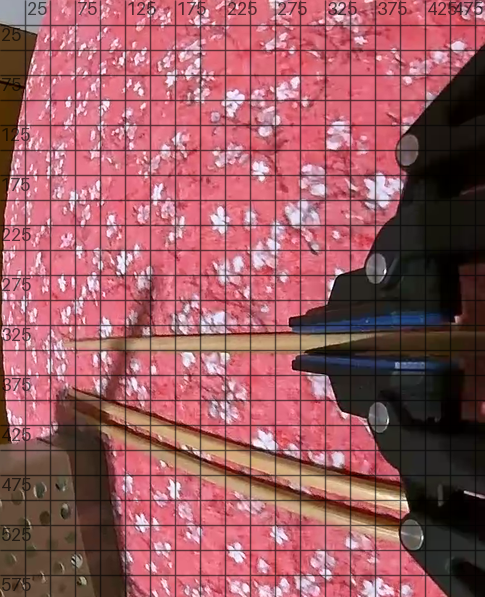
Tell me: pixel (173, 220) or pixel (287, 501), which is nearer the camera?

pixel (287, 501)

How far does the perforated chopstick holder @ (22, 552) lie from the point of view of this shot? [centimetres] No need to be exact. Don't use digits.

fourteen centimetres

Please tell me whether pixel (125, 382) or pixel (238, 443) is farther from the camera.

pixel (125, 382)

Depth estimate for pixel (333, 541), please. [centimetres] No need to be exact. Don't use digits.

twelve centimetres

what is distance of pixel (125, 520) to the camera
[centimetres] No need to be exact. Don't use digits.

nineteen centimetres

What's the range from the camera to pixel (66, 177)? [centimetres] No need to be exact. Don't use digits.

twenty-three centimetres

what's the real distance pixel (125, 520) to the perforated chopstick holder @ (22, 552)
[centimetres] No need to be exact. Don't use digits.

seven centimetres

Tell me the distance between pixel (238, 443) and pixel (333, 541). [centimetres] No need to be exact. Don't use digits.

six centimetres

